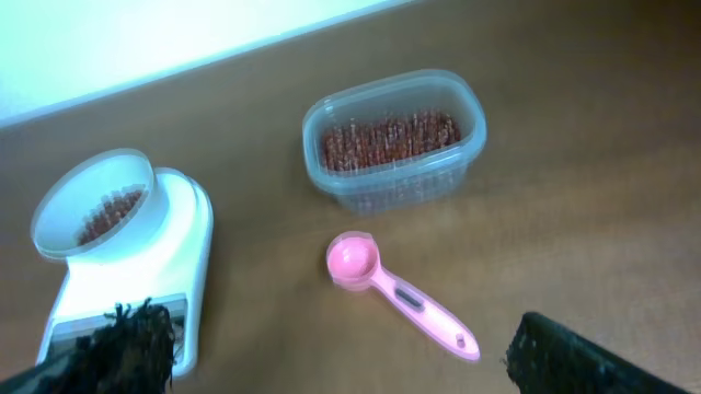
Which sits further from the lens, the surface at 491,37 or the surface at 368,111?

the surface at 491,37

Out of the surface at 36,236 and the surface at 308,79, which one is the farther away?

the surface at 308,79

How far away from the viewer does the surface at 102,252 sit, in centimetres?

around 30.8 centimetres

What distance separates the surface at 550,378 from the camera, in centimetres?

around 7.9 centimetres

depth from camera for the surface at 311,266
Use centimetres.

around 34.2 centimetres

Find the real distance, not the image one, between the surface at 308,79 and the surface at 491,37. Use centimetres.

around 26.6 centimetres

